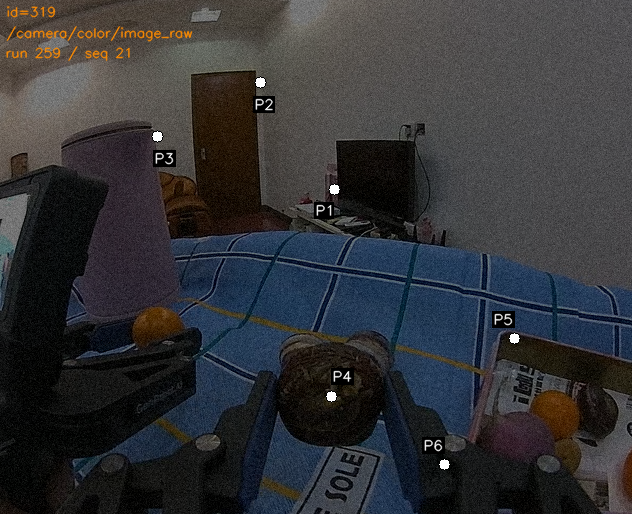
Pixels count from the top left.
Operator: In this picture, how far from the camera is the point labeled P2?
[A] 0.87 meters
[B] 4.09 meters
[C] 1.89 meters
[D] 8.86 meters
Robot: [B]
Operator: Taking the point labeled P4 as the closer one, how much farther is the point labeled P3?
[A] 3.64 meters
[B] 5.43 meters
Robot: [A]
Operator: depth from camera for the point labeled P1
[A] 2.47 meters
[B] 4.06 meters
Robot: [A]
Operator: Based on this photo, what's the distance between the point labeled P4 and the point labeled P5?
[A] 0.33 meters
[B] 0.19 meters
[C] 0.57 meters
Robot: [B]
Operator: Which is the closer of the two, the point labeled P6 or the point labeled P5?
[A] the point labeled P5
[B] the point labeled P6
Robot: [B]
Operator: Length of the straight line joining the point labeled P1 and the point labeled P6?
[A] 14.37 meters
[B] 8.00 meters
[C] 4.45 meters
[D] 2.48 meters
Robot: [D]
